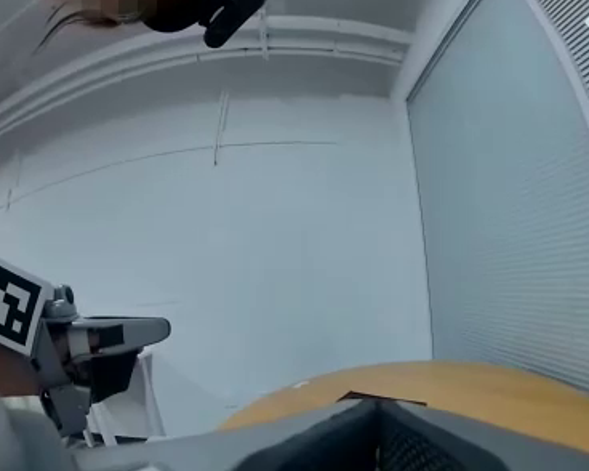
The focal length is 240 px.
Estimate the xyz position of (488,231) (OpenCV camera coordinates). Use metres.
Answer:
(0.781, -0.048, 0.783)

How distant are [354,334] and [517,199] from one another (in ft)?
4.257

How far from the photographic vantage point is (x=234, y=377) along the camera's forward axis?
60.70 inches

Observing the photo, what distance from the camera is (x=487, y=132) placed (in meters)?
0.787

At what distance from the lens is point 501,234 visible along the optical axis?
70.6 cm

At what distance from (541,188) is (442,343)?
3.286 feet

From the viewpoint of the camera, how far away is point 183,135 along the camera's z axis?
1967 millimetres

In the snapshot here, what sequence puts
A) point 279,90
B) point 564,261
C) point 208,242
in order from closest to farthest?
point 564,261
point 208,242
point 279,90

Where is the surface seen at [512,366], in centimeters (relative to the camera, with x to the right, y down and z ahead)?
(79.8, 48.3, 56.8)

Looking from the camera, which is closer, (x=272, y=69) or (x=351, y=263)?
(x=351, y=263)

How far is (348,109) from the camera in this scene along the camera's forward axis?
1.938 meters

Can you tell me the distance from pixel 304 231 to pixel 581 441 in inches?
67.03

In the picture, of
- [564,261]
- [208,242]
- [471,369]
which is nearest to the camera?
[564,261]

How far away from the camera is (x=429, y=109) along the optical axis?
128.3 cm

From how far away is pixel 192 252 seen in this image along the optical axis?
1.750 metres

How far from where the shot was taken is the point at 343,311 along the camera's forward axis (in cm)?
157.5

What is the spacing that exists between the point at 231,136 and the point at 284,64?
2.785 feet

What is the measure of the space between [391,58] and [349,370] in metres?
2.164

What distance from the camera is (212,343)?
5.264 ft

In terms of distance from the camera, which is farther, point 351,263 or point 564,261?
point 351,263

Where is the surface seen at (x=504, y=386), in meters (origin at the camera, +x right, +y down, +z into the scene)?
(0.583, 0.433, 0.425)

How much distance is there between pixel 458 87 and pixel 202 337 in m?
2.137

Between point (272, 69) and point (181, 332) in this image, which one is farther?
point (272, 69)
